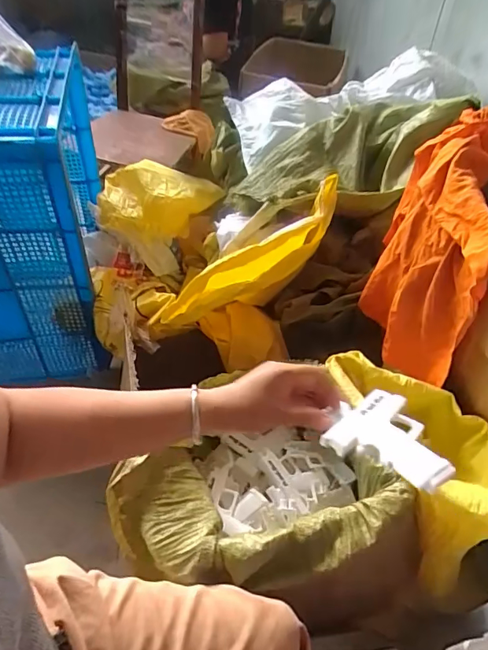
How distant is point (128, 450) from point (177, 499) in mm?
251

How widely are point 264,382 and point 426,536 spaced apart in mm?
490

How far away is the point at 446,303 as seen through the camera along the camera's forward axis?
0.82m

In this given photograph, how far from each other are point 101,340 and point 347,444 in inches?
34.33

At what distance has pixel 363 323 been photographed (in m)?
1.08

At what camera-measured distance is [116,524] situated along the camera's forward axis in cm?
63.3

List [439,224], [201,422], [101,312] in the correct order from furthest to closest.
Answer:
[101,312] → [439,224] → [201,422]

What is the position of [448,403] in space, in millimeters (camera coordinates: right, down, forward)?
(397, 152, 879)

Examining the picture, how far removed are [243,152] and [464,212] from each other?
0.77 metres

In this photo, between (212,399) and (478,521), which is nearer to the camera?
(212,399)

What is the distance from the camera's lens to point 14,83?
996mm

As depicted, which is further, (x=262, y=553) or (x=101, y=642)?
(x=262, y=553)

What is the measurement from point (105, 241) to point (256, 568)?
988mm

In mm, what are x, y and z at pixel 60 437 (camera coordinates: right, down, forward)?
(-171, 105, 422)

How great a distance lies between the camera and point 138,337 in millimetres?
1064

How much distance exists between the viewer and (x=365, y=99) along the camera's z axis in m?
1.49

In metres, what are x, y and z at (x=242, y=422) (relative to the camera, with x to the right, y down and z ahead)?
(-0.001, 0.097, 0.449)

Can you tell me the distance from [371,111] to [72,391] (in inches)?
46.31

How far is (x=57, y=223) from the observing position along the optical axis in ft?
3.09

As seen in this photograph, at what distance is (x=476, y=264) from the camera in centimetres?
68.7

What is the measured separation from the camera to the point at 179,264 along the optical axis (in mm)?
1283

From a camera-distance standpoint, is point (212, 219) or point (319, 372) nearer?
point (319, 372)

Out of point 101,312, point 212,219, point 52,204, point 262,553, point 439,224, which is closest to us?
point 262,553
